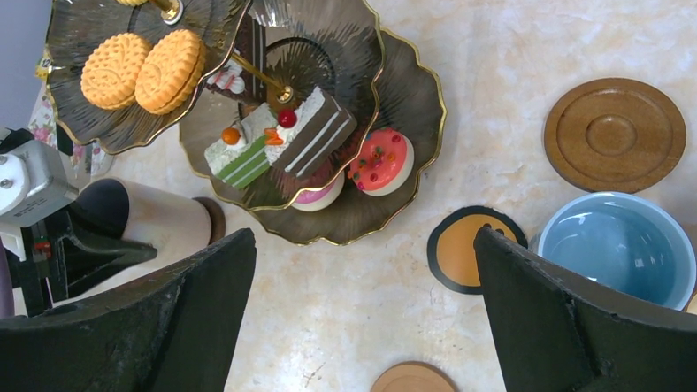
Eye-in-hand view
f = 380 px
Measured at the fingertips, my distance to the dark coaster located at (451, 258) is 9.2in.
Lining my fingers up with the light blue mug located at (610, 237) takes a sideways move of 7.9in right.
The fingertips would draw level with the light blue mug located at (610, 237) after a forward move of 3.5in.
